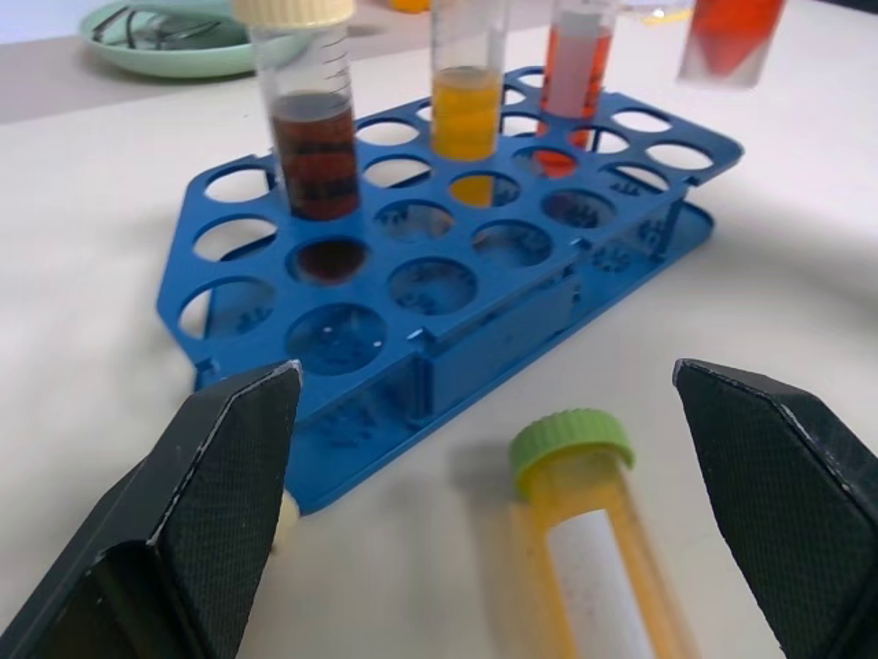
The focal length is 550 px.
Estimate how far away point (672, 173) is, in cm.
22.4
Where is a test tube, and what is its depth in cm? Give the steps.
Location: (730, 30)
Endpoints: (691, 31), (769, 47)
Span in the image = √((769 - 691)² + (47 - 31)²) = 80 px
Actual span ≈ 2.7 cm
Distance = focal length × actual span / span in the image = 550 × 2.7 / 80 = 18.6 cm
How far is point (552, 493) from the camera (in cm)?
15.0
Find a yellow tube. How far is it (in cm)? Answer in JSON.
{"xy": [601, 591], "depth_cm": 12.5}
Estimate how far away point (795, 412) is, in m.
0.072
